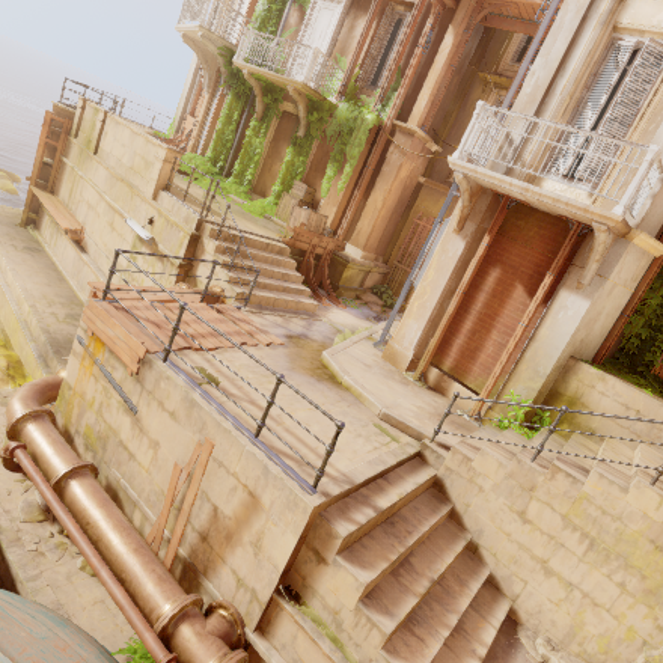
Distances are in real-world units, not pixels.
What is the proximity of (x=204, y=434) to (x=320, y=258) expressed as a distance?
9.79 meters

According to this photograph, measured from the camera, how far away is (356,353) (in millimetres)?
10885

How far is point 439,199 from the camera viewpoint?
16359 millimetres

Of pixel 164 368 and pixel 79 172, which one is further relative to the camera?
pixel 79 172

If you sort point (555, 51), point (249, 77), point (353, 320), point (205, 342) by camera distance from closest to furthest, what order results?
point (205, 342) → point (555, 51) → point (353, 320) → point (249, 77)

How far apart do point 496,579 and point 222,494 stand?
447 cm

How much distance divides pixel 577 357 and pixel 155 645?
823 cm

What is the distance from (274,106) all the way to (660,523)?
684 inches

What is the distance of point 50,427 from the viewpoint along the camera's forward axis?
26.8ft

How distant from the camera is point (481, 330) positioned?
10.3 metres

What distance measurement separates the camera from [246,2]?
2002 cm

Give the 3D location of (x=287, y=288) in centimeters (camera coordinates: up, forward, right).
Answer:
(114, 1269, -116)

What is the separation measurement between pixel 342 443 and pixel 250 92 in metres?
16.5

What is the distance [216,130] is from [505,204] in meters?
14.4

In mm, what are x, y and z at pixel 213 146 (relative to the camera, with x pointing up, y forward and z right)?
(7556, 19641, -4810)

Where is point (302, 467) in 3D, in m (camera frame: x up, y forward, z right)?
(-1.75, 6.26, -0.37)

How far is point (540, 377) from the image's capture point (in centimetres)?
916

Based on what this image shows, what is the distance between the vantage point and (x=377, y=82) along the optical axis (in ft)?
54.3

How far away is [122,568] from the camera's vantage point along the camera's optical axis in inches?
256

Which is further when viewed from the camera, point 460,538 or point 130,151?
point 130,151

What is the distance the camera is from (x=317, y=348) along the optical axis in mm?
10635

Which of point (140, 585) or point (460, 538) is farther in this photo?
point (460, 538)

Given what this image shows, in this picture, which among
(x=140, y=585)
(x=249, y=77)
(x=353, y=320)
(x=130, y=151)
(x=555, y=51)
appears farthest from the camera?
(x=249, y=77)
